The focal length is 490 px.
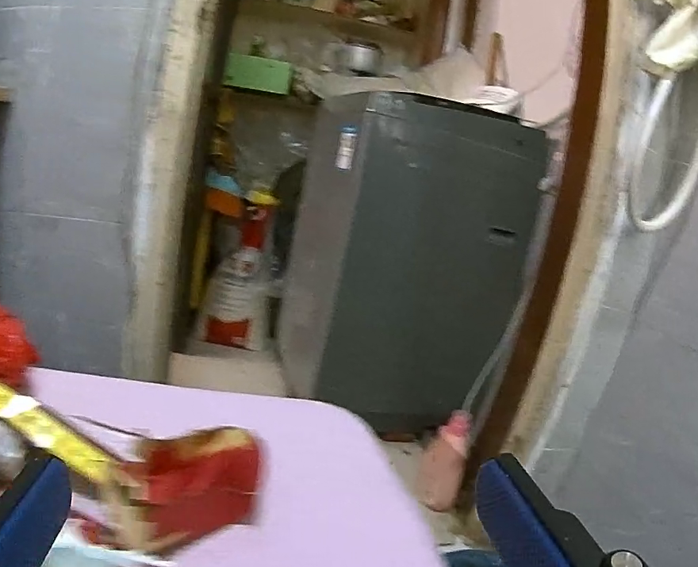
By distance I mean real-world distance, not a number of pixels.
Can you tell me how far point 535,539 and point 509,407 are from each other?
917 mm

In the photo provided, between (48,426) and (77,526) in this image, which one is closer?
(77,526)

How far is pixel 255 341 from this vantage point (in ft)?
5.305

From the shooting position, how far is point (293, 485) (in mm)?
303

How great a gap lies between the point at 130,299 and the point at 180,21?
1.287 ft

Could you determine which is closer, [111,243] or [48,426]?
[48,426]

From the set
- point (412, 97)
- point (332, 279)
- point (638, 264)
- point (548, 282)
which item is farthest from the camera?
point (332, 279)

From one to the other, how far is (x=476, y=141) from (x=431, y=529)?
86.7cm

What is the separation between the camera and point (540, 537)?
7.9 centimetres

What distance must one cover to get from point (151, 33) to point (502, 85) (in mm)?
1189

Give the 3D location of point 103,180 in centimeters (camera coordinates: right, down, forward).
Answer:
(-31.9, -14.3, 57.6)

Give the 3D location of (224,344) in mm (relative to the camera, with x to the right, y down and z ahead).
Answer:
(-415, 205, 1591)

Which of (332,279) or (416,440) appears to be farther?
(416,440)

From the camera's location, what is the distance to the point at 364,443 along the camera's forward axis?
376 millimetres

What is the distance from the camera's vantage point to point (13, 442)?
217 millimetres

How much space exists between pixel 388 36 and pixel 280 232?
0.969 meters

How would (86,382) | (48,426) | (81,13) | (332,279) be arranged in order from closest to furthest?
(48,426)
(86,382)
(81,13)
(332,279)

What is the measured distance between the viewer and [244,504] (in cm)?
24.9

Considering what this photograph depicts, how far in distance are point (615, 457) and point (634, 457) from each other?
0.049 m

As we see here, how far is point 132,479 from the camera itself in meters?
0.215

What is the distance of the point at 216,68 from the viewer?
135.2 centimetres

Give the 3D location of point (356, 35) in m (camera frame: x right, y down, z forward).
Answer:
(0.064, -1.010, 1.807)

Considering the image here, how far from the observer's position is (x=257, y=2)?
1.648 metres
